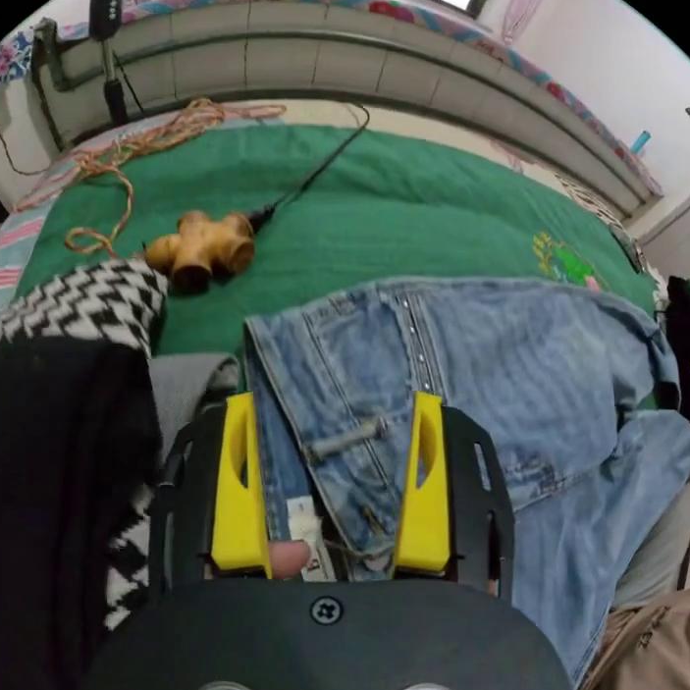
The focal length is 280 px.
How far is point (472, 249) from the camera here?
45.1cm

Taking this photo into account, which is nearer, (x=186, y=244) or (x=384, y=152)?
(x=186, y=244)

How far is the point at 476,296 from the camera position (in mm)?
377

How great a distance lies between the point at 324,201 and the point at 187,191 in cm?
22.5

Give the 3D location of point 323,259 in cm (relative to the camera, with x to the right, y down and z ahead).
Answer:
(-2.8, -11.6, 37.0)

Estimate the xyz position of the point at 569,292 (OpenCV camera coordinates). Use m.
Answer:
(0.457, -0.128, 0.462)

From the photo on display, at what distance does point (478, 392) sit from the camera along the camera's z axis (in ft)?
1.025

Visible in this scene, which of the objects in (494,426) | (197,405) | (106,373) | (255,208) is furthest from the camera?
(255,208)

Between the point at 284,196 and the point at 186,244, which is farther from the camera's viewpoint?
the point at 284,196

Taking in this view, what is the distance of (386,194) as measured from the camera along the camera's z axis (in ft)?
1.540

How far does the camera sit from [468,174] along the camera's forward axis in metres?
0.556

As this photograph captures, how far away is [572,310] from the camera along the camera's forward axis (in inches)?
17.17

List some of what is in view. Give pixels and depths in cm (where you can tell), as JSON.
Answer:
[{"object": "green bedspread", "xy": [372, 203], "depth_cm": 45.3}, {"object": "black-and-white zigzag garment", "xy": [85, 307]}, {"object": "orange cord", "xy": [145, 139]}]

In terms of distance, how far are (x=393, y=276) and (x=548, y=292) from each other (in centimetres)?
31.1

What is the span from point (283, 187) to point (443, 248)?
0.276m

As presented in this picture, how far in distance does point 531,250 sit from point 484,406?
42.2cm

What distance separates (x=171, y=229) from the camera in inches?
13.91

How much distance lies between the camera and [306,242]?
38.0 cm
